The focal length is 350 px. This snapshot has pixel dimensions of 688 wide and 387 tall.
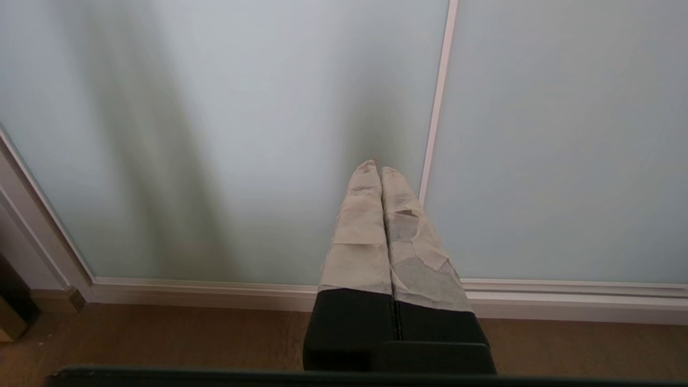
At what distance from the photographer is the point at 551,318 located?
91.7 cm

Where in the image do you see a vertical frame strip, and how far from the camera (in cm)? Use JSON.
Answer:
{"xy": [438, 97], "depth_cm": 59.5}

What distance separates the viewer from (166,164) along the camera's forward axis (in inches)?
27.41

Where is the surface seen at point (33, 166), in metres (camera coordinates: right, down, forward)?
(-0.646, -0.057, 0.710)

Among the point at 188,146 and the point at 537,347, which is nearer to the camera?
the point at 188,146

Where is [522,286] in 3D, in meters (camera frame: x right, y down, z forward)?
(0.446, 0.234, 0.868)

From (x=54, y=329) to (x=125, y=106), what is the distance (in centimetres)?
66.5

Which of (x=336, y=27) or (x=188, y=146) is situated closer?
(x=336, y=27)

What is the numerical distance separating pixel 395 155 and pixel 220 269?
541 millimetres

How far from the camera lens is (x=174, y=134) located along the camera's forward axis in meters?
0.657

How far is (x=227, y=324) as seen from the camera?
90.1cm

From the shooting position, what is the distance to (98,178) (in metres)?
0.724

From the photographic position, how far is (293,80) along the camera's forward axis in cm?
58.7

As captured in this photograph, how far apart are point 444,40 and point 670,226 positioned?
26.32 inches

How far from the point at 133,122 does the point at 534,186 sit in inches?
31.13

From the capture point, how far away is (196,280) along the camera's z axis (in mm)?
918

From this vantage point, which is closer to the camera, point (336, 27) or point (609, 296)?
point (336, 27)

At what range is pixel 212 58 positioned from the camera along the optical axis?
570mm
